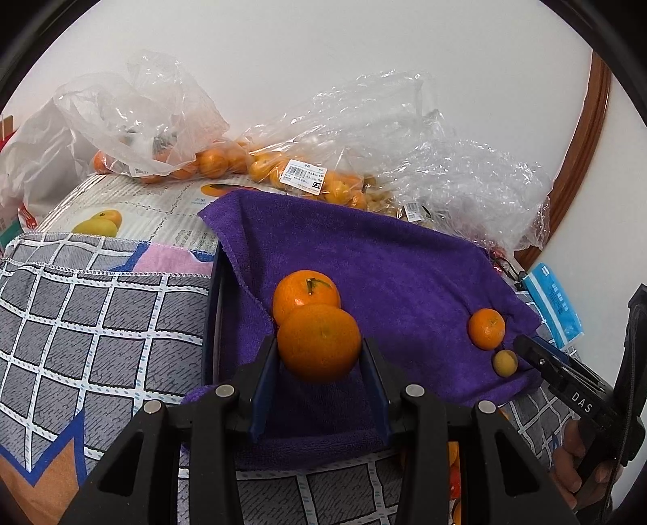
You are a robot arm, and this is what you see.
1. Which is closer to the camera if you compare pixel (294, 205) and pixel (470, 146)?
pixel (294, 205)
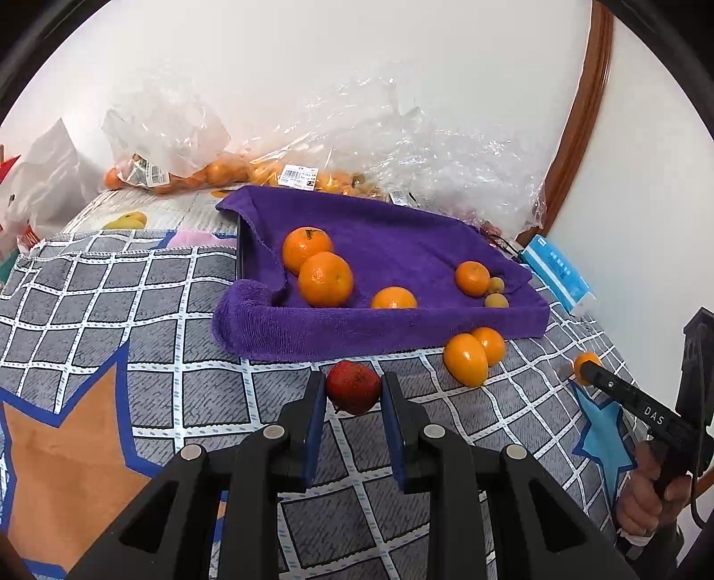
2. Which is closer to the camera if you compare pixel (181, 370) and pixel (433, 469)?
pixel (433, 469)
